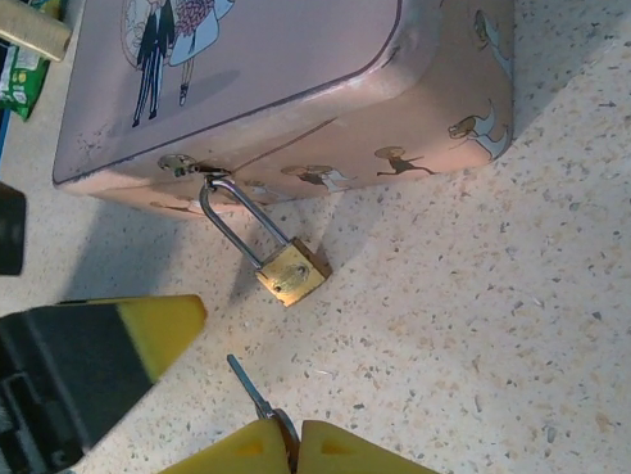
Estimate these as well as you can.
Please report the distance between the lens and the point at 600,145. 18.6 centimetres
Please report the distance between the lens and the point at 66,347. 18.1 centimetres
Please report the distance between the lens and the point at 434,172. 22.2 centimetres
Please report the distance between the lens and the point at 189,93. 21.3 centimetres
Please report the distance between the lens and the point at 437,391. 20.1 centimetres
